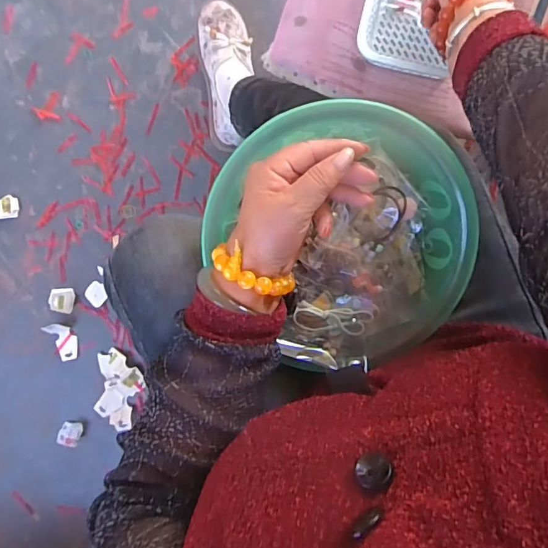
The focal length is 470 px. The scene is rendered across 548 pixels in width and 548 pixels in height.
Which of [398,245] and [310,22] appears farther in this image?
[310,22]

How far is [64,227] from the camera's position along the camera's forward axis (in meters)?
0.89

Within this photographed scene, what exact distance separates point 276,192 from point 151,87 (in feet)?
2.07

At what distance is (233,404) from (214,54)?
1.962 ft

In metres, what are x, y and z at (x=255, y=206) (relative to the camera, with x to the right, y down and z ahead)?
(-0.014, -0.049, 0.339)

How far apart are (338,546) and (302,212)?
0.20 m

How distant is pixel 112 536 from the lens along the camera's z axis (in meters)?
0.34

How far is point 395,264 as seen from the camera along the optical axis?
45.4 centimetres

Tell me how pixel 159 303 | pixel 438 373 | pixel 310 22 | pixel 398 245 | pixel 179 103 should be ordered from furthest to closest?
pixel 179 103 > pixel 310 22 > pixel 398 245 > pixel 159 303 > pixel 438 373

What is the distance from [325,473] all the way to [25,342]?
848 mm

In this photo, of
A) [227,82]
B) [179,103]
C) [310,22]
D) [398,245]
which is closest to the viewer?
[398,245]

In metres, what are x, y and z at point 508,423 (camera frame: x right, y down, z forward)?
(0.127, 0.081, 0.253)

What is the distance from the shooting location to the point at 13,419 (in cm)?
100.1

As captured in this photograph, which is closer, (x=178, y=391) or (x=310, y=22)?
(x=178, y=391)

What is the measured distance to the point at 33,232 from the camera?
905mm

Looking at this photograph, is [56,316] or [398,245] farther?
[56,316]

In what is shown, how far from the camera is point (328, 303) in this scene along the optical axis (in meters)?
0.43

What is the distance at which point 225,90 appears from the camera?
73.4 centimetres

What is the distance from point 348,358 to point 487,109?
245 mm

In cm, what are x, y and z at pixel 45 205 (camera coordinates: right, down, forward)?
(-43.9, -13.1, 89.7)

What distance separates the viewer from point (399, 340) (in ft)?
1.43

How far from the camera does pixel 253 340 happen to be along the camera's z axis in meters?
0.36

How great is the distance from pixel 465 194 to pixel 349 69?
237 millimetres
